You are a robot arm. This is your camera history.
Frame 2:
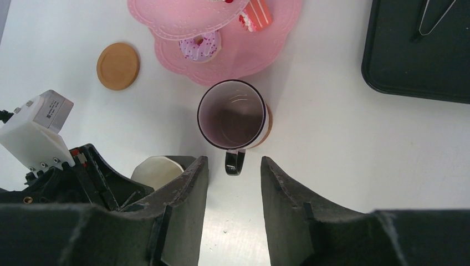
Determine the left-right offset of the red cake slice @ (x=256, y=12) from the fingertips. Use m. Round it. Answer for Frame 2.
Right 0.03 m.
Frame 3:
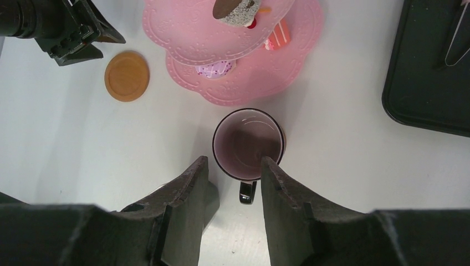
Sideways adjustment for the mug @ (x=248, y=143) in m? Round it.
Right 0.02 m.
